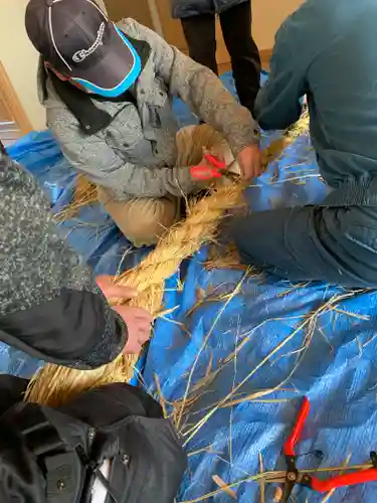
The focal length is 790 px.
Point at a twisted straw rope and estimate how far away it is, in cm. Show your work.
Location: (152, 284)
Opposite edges: (47, 404), (303, 117)
Span in pixels = sqrt((303 - 47)**2 + (404 - 117)**2) = 385 px
Actual span ~ 114.8 cm
Depth = focal length * actual span / span in pixels = 790 * 114.8 / 385 = 235.6 cm
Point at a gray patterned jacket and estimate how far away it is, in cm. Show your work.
Location: (150, 124)
Opposite edges: (69, 160), (224, 90)
Span in pixels = sqrt((224 - 69)**2 + (160 - 90)**2) = 170 px
Actual span ~ 53.4 cm
Depth = focal length * actual span / span in pixels = 790 * 53.4 / 170 = 248.2 cm
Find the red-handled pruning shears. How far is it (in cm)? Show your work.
Location: (211, 169)
Opposite edges: (190, 169), (238, 176)
Span in pixels = sqrt((238 - 190)**2 + (176 - 169)**2) = 49 px
Actual span ~ 15.1 cm
Depth = focal length * actual span / span in pixels = 790 * 15.1 / 49 = 243.4 cm
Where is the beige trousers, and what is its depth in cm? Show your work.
Location: (168, 207)
Opposite edges: (125, 235), (216, 132)
Span in pixels = sqrt((216 - 125)**2 + (235 - 132)**2) = 137 px
Actual span ~ 44.7 cm
Depth = focal length * actual span / span in pixels = 790 * 44.7 / 137 = 257.8 cm
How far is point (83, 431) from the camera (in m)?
1.771
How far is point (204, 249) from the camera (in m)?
2.467
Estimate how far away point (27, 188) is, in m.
1.542
